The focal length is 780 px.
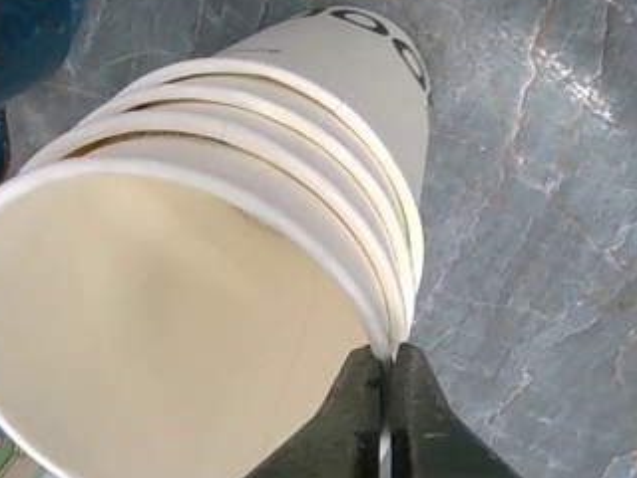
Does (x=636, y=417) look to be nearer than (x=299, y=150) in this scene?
No

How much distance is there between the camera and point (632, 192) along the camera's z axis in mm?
279

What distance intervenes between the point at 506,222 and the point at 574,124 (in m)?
0.046

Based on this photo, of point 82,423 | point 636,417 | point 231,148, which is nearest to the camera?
point 231,148

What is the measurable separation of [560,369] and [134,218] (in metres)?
0.211

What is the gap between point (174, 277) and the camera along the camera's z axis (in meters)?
0.196

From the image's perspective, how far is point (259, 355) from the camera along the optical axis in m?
0.197

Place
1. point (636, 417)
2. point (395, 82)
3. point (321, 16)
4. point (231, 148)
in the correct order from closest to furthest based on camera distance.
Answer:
point (231, 148) → point (395, 82) → point (321, 16) → point (636, 417)

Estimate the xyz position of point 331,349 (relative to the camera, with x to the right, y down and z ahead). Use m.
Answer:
(0.003, 0.027, 0.193)

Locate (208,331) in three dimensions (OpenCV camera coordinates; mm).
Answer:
(-27, 23, 198)

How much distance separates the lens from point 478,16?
263 mm

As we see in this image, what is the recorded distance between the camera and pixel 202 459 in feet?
0.596

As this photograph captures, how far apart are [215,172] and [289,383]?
7.4 cm

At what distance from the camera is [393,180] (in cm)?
17.1

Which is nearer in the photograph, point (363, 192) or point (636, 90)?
point (363, 192)

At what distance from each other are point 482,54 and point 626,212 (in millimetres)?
80

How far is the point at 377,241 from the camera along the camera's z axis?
14.9 centimetres

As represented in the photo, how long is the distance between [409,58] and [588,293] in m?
0.124

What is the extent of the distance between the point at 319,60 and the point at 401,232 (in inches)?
1.87

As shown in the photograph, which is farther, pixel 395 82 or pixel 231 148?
pixel 395 82

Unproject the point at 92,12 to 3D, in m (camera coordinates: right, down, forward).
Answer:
(-0.082, -0.083, 0.297)

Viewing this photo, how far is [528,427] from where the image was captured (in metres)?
0.344

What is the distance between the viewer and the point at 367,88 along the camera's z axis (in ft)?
0.616
